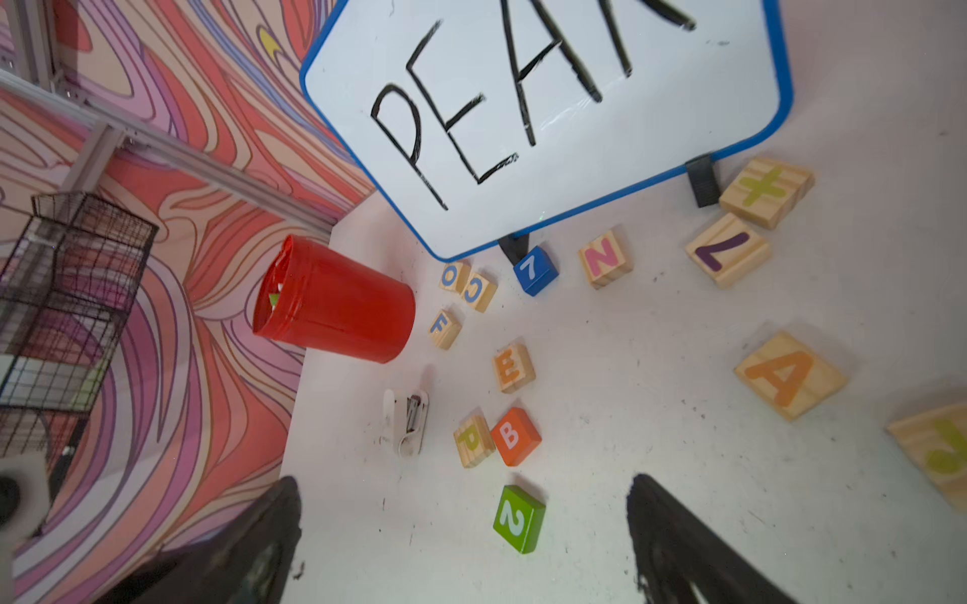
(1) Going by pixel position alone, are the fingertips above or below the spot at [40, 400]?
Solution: Below
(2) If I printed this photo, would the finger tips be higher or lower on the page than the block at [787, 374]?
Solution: Lower
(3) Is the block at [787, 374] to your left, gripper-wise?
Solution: No
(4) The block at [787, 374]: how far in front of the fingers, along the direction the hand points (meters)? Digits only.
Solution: 0.076
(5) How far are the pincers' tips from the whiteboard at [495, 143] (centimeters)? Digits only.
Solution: 24.7
